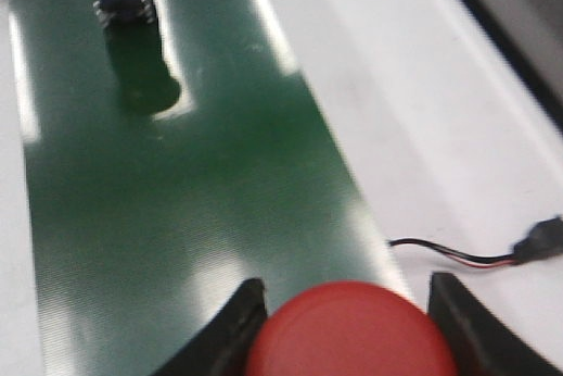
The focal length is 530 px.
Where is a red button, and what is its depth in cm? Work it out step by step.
Position in the image: (350, 365)
Endpoints: (248, 362), (452, 362)
Apparent size = 452 - 248 = 204 px
True size ~ 3.3 cm
Depth = focal length * true size / apparent size = 530 * 3.3 / 204 = 8.6 cm
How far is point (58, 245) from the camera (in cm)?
23.4
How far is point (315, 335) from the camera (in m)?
0.088
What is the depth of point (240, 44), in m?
0.314
